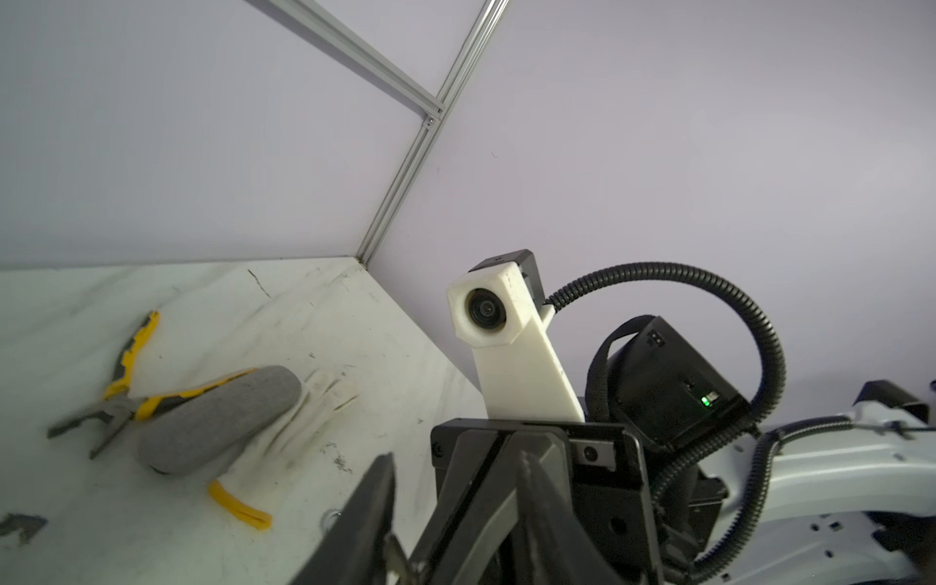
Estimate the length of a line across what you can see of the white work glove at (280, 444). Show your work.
Real size ~ 20.1 cm
Opposite edges: (233, 515), (328, 372)
Size in pixels = sqrt((328 - 233)**2 + (515 - 372)**2) = 172 px
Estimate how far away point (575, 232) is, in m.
0.652
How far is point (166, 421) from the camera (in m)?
0.315
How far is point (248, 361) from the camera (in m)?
0.449
